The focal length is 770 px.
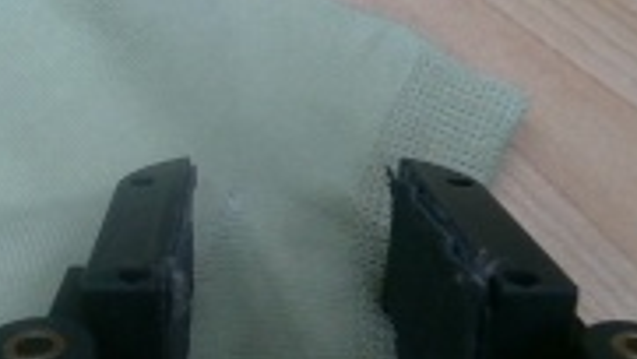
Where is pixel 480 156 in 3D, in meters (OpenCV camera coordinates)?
(0.023, -0.003, 0.116)

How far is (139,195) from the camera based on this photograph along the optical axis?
87mm

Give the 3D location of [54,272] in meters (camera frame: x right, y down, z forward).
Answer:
(-0.033, 0.012, 0.091)

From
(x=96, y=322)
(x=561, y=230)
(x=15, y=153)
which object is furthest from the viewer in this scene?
(x=561, y=230)

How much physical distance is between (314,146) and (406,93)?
16 millimetres

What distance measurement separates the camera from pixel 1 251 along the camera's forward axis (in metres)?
0.092

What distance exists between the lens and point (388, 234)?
0.315ft

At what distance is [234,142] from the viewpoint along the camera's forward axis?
4.04 inches

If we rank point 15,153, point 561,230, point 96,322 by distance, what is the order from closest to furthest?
point 96,322, point 15,153, point 561,230

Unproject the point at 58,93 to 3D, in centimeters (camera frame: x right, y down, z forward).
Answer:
(-3.7, -1.2, 10.6)

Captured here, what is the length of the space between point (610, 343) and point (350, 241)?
1.38 inches

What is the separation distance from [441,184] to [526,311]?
0.89 inches

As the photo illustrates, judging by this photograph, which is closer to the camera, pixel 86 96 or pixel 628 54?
pixel 86 96

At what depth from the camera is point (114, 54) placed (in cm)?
12.4

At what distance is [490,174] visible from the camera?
12.0 centimetres

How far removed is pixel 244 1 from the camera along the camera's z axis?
13.0 centimetres

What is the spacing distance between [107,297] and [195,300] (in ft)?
0.086

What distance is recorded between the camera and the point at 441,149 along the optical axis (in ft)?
0.349

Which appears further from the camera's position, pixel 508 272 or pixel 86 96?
pixel 86 96

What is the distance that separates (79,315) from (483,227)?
42mm

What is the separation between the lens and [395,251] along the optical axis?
94 millimetres

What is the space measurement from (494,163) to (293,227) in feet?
0.127
